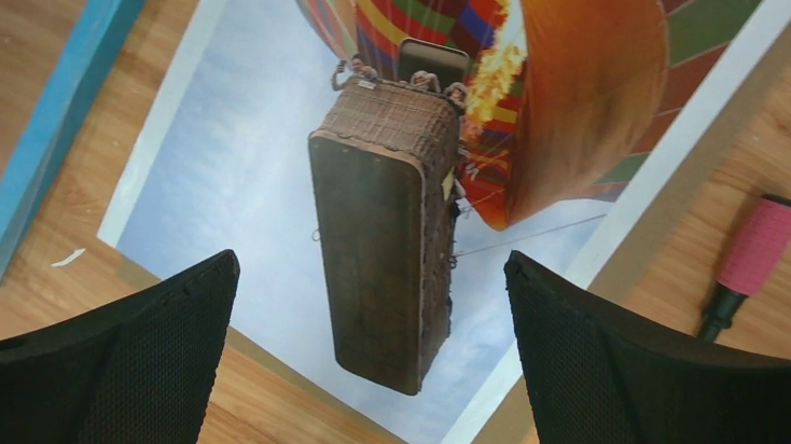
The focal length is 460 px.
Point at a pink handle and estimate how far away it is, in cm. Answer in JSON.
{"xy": [763, 237], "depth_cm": 24.8}
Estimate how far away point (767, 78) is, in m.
0.248
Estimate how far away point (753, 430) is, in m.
0.051
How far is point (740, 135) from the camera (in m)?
0.256
